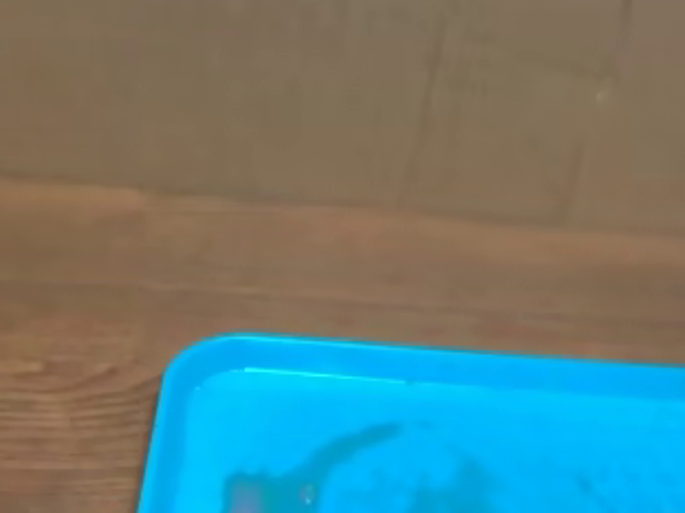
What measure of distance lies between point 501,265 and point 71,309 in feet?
1.068

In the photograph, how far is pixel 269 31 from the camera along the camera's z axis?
0.572m

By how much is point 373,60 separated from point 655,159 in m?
0.271

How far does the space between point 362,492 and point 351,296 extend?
0.613 feet

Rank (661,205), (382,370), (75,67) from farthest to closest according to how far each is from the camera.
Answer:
(661,205), (75,67), (382,370)

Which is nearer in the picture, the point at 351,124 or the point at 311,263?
the point at 311,263

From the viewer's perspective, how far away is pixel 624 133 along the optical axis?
64.8 cm

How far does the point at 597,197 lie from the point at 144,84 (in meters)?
0.411

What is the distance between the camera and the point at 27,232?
19.88 inches

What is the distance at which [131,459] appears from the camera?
1.064ft

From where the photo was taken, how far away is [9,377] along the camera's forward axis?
1.184ft

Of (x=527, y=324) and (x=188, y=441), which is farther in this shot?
(x=527, y=324)

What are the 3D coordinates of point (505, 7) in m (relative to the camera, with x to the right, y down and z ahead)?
(0.127, -0.196, 0.589)

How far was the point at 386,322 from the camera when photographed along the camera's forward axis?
47.1 centimetres

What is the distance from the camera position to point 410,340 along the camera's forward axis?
45.7cm

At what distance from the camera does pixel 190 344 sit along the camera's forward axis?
0.413 metres

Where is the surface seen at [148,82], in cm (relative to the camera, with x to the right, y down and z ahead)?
(-15.7, -14.0, 57.4)

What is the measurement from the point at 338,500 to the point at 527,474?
0.100 meters

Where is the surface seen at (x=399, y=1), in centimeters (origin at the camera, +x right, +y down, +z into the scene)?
(4.3, -19.9, 57.5)

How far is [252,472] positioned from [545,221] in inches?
16.99

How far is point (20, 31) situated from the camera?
0.545 meters

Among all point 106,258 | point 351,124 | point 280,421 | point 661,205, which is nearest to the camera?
point 280,421

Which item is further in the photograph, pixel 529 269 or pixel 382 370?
pixel 529 269
